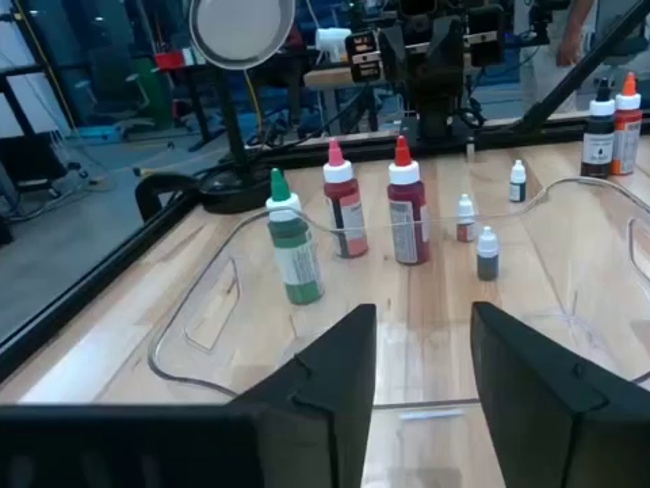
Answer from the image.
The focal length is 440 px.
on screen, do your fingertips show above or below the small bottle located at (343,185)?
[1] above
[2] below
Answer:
[2]
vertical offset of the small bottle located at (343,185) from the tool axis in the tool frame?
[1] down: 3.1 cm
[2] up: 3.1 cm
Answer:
[1]
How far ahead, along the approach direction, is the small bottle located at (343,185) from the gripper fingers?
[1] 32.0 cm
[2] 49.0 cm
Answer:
[1]
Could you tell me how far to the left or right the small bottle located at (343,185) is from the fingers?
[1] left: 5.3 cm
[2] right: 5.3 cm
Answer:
[1]
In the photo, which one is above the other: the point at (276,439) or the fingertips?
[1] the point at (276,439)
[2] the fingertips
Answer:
[2]
